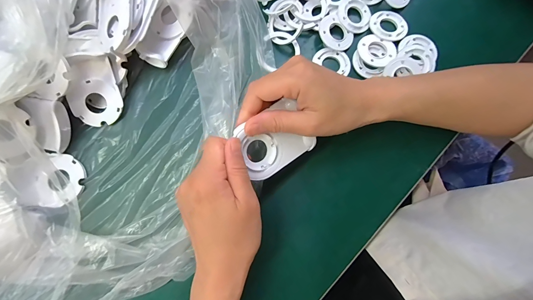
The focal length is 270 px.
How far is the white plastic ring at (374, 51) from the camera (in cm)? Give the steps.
Endpoints: (357, 50), (396, 50)
Physical span: about 4.7 cm
Apparent span = 396 - 357 = 39 px
Depth = focal length * physical span / apparent span = 270 * 4.7 / 39 = 32.5 cm
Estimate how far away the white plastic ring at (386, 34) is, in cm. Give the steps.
Endpoints: (369, 26), (407, 26)
Physical span: about 4.7 cm
Apparent span = 407 - 369 = 38 px
Depth = focal length * physical span / apparent span = 270 * 4.7 / 38 = 33.4 cm
